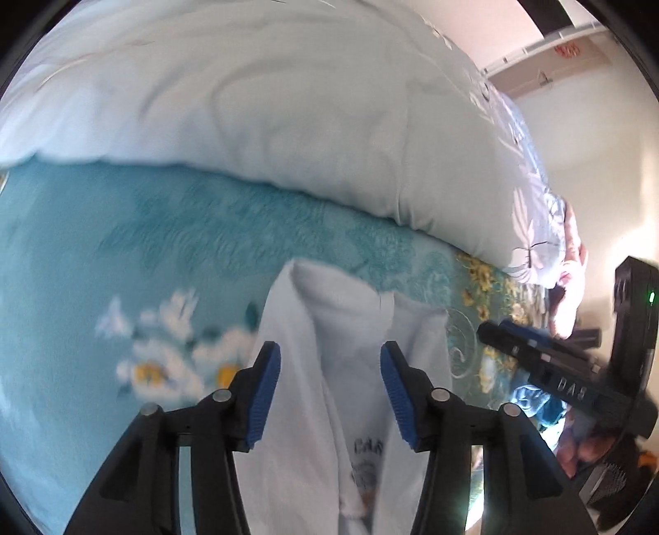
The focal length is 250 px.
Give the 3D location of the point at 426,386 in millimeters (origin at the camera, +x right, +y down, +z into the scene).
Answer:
(35, 38, 84)

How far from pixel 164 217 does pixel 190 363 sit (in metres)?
0.111

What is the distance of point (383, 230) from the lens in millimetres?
259

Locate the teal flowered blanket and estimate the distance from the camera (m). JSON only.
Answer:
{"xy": [124, 255], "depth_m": 0.143}

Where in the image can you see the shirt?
[346, 371]

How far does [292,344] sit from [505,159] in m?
0.513

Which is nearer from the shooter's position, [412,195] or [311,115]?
[311,115]

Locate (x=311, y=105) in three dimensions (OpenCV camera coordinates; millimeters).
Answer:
(-15, -145, 170)

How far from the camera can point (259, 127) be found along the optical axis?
0.151 m

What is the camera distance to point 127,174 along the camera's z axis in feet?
0.472

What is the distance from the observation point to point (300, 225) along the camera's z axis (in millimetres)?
218

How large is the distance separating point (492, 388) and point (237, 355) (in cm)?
44.6

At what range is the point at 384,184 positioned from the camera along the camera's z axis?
207 millimetres

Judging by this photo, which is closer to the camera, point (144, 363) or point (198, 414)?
point (198, 414)

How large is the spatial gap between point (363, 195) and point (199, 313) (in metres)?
0.160

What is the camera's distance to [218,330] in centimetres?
17.7

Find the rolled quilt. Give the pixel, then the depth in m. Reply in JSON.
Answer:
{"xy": [247, 103], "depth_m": 0.146}

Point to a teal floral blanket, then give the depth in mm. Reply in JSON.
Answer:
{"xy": [173, 247], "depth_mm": 165}

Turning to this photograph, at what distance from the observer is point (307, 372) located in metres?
0.163

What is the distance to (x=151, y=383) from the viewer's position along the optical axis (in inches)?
5.60

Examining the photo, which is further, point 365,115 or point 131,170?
point 365,115
